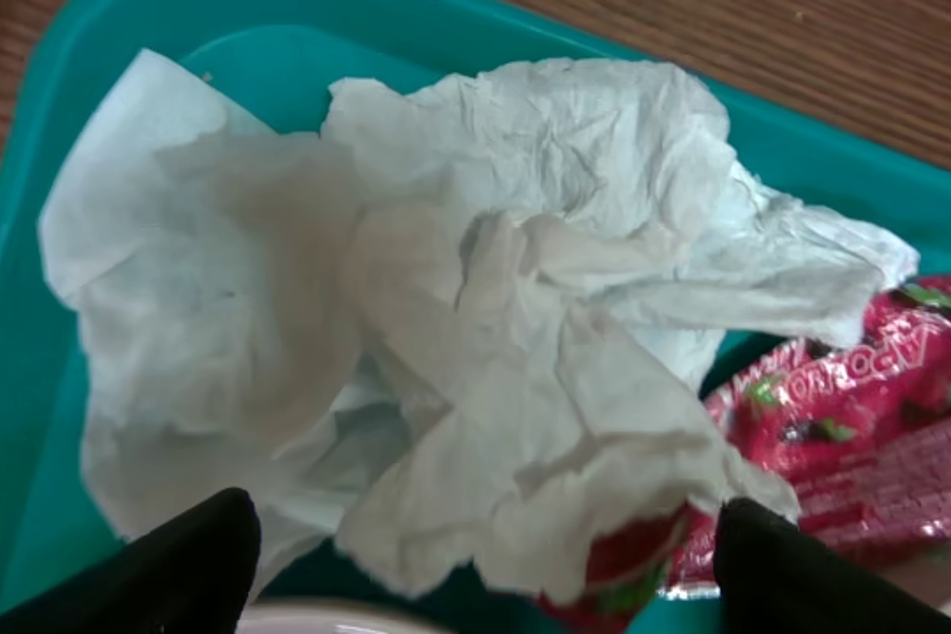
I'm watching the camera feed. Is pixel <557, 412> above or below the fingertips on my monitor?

Above.

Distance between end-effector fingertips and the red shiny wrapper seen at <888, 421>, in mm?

Roughly 97 millimetres.

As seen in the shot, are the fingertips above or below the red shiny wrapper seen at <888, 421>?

Below.

